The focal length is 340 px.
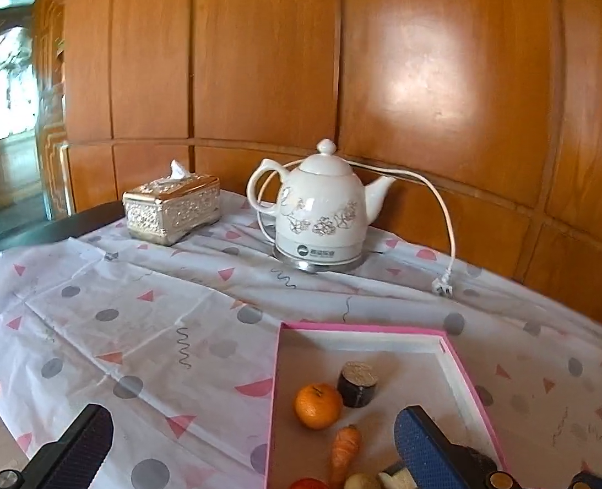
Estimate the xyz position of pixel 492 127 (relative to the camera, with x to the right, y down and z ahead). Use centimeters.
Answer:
(32.3, -20.8, 48.1)

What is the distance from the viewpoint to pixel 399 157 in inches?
22.95

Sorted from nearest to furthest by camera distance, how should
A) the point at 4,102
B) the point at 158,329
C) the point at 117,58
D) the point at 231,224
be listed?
the point at 158,329
the point at 231,224
the point at 117,58
the point at 4,102

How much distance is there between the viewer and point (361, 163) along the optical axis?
623 mm

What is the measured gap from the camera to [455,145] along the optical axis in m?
0.524

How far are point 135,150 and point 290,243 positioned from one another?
0.678m

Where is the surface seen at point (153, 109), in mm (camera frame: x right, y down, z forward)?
(-389, -392, 829)

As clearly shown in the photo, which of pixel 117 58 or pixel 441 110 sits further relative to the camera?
pixel 117 58

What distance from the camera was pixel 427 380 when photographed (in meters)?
0.317

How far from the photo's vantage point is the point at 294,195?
0.514 m

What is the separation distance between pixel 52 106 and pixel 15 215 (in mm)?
1594

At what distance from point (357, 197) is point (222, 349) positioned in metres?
0.304

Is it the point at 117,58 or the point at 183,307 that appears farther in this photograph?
the point at 117,58

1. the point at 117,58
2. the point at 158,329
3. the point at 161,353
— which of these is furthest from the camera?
the point at 117,58

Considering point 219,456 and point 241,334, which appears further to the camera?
point 241,334

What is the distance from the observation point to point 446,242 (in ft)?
1.905

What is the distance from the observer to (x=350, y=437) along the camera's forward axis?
0.224m

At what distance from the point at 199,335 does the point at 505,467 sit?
13.33 inches

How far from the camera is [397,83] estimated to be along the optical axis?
538mm

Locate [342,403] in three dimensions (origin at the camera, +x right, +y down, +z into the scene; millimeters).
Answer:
(37, 127, 252)

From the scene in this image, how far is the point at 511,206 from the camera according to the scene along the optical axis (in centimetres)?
50.6

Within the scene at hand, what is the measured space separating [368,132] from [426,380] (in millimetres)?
444

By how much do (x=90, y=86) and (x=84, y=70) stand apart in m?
0.084
